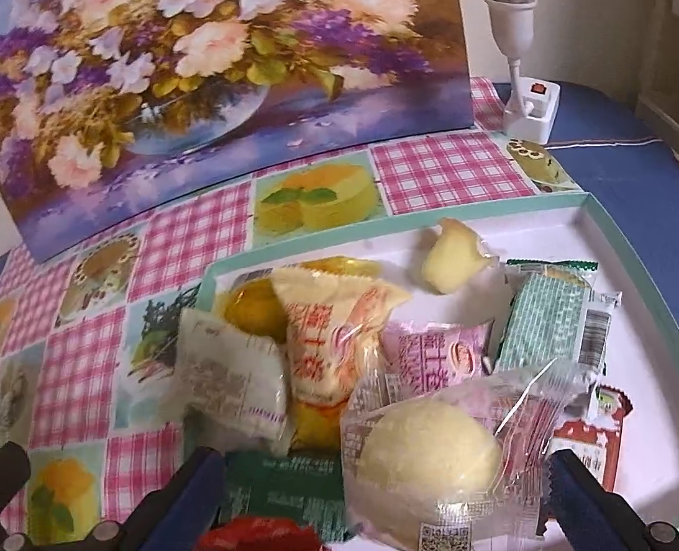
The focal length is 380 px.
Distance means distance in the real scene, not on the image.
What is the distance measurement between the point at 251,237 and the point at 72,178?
27.1 centimetres

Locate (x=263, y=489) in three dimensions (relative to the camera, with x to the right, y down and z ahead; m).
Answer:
(-0.040, 0.103, 0.163)

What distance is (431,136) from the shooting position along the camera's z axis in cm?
37.4

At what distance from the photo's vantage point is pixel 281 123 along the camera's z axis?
0.367m

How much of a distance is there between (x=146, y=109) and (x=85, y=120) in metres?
0.082

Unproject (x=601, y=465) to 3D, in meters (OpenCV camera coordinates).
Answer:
(0.122, 0.086, 0.131)

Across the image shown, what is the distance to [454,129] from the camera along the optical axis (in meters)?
0.373

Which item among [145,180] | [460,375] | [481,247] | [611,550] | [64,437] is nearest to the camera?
[611,550]

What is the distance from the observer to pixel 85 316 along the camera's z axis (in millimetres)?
324

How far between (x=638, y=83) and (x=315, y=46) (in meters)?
0.485

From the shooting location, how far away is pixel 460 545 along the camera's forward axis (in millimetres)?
95

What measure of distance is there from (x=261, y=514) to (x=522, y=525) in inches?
4.78

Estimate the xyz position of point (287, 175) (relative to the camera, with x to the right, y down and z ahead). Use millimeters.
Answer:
(-54, -102, 377)

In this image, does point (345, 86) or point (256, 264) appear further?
point (345, 86)

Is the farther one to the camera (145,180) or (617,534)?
(145,180)

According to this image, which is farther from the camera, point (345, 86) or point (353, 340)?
point (345, 86)

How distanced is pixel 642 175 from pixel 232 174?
428mm

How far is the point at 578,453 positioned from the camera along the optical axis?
0.455 feet

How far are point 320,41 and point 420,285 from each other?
25.8cm

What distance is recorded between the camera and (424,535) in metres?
0.099

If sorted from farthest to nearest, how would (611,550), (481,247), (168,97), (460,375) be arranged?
1. (168,97)
2. (481,247)
3. (460,375)
4. (611,550)

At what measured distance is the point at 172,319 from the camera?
0.952 feet

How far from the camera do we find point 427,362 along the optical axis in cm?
17.4
